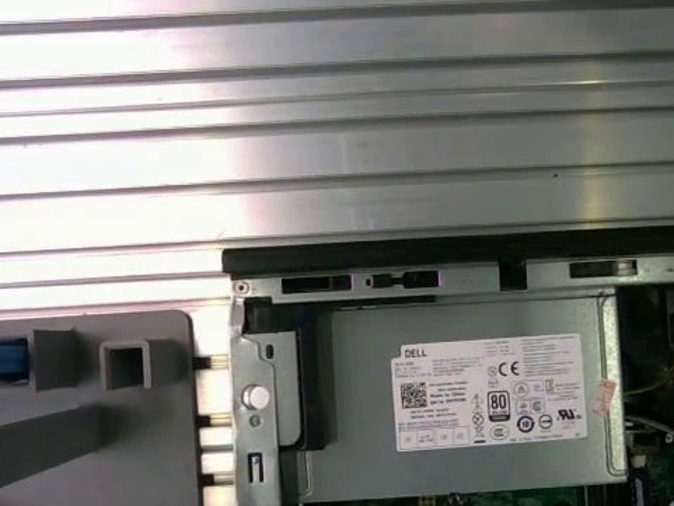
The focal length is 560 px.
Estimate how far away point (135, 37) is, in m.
0.379
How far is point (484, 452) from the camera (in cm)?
22.2
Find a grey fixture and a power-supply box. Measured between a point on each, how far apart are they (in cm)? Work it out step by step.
Grey fixture: at (84, 463), depth ≈ 36.5 cm
Power-supply box: at (475, 394), depth ≈ 22.2 cm
Gap in the image plane ≈ 25.1 cm
Depth gap = 36.5 - 22.2 = 14.3 cm
Distance = √(gap in the image plane² + depth gap²) = √(25.1² + 14.3²) = 28.9 cm
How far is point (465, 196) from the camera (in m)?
0.382
